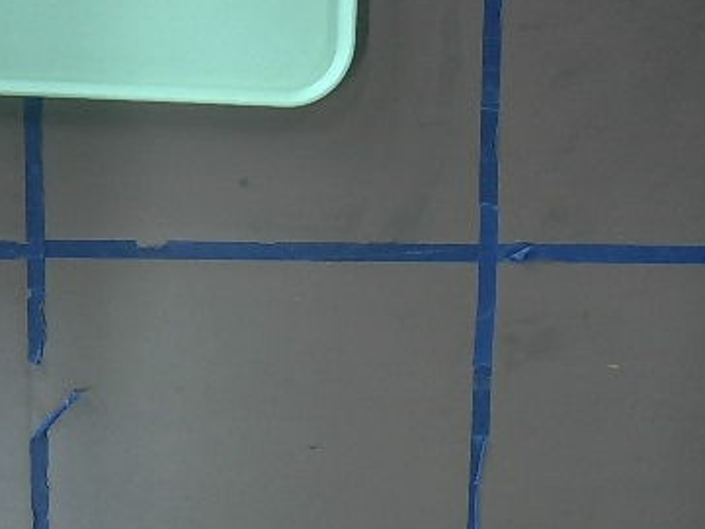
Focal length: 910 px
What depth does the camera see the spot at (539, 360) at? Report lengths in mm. 502 mm, roughly.
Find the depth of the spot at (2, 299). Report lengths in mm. It's 487 mm away.
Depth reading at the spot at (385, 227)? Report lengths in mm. Looks like 492 mm.
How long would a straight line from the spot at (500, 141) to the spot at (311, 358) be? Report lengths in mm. The distance is about 156 mm.
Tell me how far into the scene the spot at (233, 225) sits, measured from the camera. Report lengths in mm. Looks like 489 mm.
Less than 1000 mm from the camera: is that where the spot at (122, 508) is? yes
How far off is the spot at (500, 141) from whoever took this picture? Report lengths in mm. 491 mm or so.
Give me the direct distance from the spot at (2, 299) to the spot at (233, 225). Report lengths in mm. Somewhere around 132 mm.
